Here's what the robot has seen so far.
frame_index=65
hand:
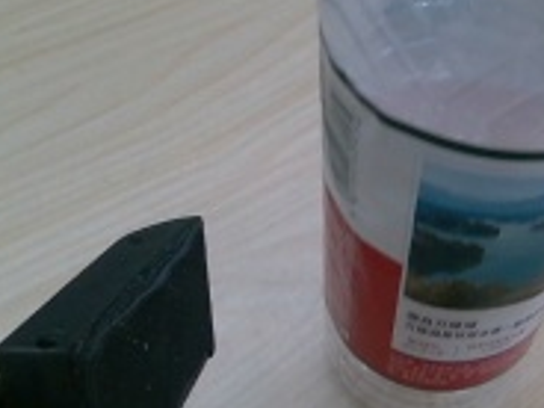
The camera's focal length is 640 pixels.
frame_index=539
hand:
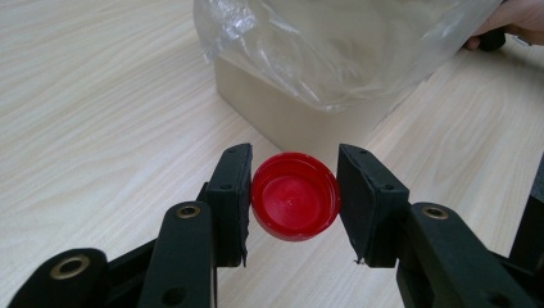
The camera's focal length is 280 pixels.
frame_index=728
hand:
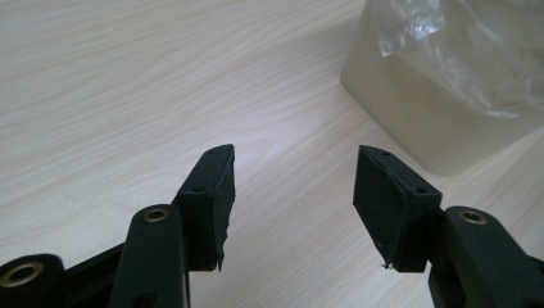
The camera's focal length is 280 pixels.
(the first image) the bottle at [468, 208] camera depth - 10.8 centimeters
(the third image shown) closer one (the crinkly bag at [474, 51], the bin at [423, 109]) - the crinkly bag
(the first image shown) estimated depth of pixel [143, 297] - 8.1 centimeters
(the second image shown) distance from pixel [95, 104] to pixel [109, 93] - 1.6 centimeters
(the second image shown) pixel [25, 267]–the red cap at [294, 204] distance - 17.4 centimeters
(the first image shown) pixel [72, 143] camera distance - 27.7 centimeters
